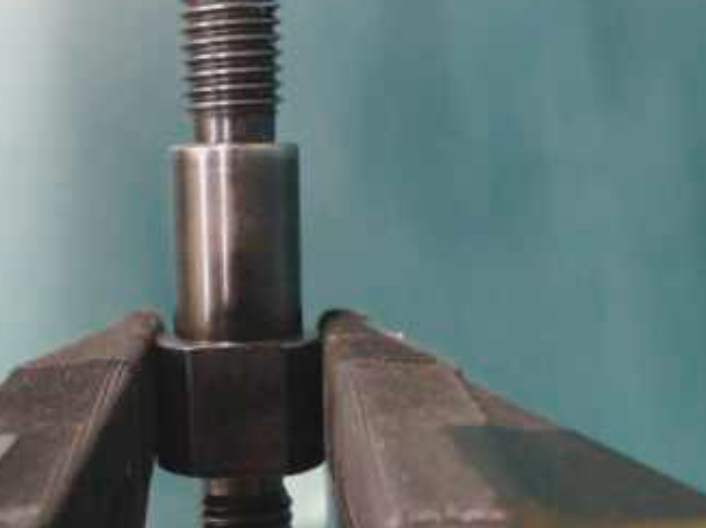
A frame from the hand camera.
How far does the camera sit from pixel (305, 98)? Report lengths in millimeters. Roughly is fine. Reply in plain English. -> The camera is separated from pixel (305, 98) by 237 mm.
Range to pixel (374, 3)? Report lengths in millimeters. Roughly is fine. Reply in plain English. -> Relative to the camera, pixel (374, 3) sits at a depth of 242 mm.
Which sits closer to the camera, pixel (220, 300) or pixel (474, 94), in this frame? Reply in plain English. -> Comparing pixel (220, 300) with pixel (474, 94), the nearer to the camera is pixel (220, 300).
What is the distance between the camera and pixel (216, 200)? Report lengths in millimeters. Roughly is fine. Reply in plain English. -> The camera sees pixel (216, 200) at a depth of 158 mm.
